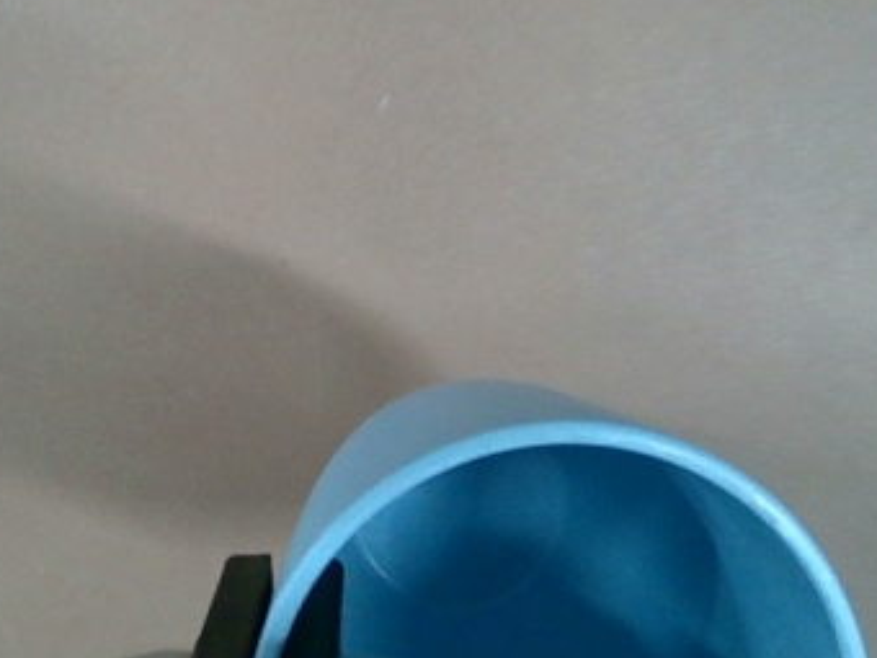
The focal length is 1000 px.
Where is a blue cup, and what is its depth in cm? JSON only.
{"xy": [591, 646], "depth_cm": 19.3}
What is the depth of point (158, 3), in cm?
24.3
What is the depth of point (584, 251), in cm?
25.4
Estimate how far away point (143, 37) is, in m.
0.24
